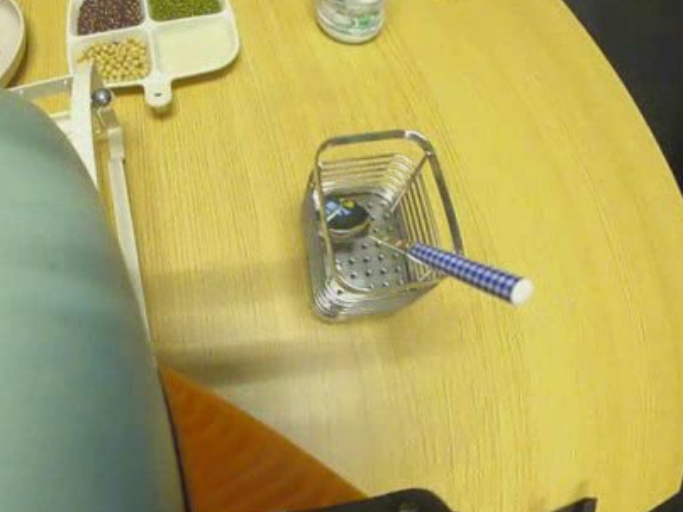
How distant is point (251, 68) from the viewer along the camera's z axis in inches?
17.98

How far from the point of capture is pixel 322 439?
13.70 inches

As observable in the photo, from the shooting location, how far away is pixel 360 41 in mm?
476

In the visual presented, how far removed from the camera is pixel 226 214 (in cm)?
40.2

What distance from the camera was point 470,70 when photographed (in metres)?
0.485

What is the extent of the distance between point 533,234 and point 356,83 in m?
0.209

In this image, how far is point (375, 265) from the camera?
1.258ft

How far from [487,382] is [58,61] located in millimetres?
477

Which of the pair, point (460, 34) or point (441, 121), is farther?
point (460, 34)

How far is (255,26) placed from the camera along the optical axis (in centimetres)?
47.6

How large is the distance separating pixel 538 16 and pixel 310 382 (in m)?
0.470

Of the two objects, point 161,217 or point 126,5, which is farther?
point 126,5

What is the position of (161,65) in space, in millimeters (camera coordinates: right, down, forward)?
(-147, -186, 428)

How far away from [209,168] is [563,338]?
1.035 ft

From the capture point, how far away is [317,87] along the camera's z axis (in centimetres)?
45.7

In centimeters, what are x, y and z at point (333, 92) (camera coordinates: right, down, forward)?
(-0.2, -15.6, 45.7)

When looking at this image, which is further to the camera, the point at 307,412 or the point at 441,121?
the point at 441,121

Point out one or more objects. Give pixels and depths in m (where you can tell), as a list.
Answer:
- small metal basket [380,224]: 0.393 m
- white divided tray [153,24]: 0.437 m
- table [533,377]: 0.381 m
- plate [41,411]
